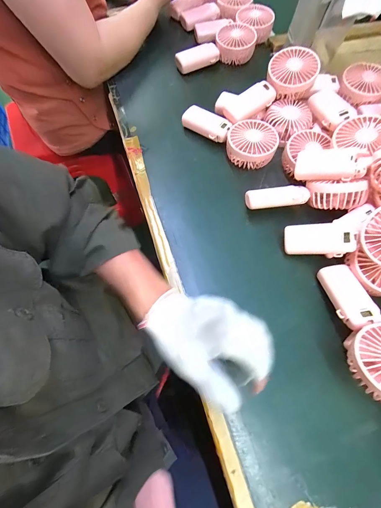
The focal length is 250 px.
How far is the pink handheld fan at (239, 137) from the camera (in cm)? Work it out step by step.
Opposite edges: (181, 122), (278, 144)
Real size ≈ 18.4 cm
Apparent size = sqrt((278 - 181)^2 + (144 - 122)^2) = 99 px
Distance = focal length * real size / apparent size = 250 * 18.4 / 99 = 46.5 cm
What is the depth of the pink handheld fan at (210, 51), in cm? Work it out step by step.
Opposite edges: (174, 56), (256, 42)
Real size ≈ 18.0 cm
Apparent size = sqrt((256 - 174)^2 + (56 - 42)^2) = 83 px
Distance = focal length * real size / apparent size = 250 * 18.0 / 83 = 54.2 cm
